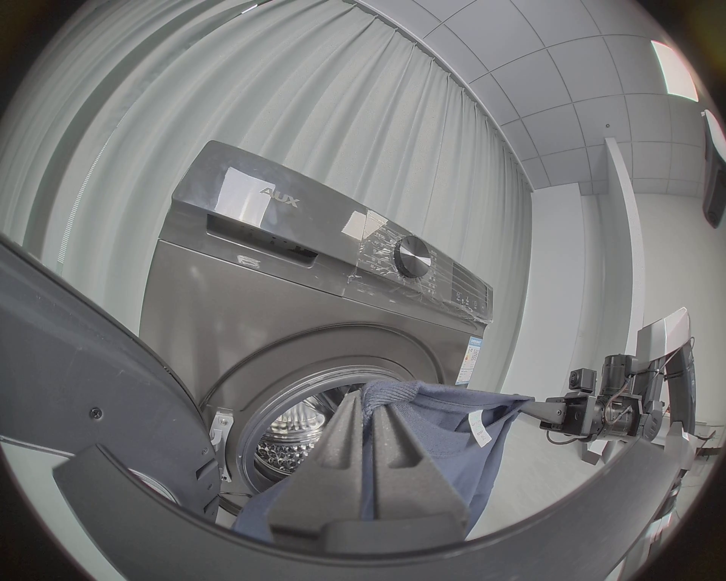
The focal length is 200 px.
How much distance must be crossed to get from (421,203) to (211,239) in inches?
41.73

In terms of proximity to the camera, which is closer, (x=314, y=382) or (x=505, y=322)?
(x=314, y=382)

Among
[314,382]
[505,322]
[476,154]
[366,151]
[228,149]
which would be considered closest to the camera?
[228,149]

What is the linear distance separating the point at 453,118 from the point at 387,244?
1.707m

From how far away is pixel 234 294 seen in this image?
0.177m

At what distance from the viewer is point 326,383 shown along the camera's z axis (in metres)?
0.235

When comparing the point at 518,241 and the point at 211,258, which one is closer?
the point at 211,258

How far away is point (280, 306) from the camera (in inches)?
7.86

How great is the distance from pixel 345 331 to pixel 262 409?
14.5cm

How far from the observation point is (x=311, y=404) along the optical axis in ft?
1.740

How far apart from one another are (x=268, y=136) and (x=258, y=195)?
0.727 m

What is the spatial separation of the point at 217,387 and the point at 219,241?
162 mm

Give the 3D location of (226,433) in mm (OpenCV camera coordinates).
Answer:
(-171, 179, 179)

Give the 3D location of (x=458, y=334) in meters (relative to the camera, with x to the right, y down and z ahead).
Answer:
(0.187, 0.087, 0.353)

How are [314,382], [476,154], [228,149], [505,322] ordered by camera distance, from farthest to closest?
[505,322]
[476,154]
[314,382]
[228,149]

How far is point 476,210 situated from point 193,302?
1.647m

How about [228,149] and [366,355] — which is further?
[366,355]

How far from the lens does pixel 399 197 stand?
3.056 feet

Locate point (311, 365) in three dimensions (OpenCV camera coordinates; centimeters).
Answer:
(-6.5, 9.5, 23.2)

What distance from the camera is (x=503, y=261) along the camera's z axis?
1566 millimetres

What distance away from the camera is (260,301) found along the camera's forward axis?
19.0cm

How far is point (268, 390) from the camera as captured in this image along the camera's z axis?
20.8 cm

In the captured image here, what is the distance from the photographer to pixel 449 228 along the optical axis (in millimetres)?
1129
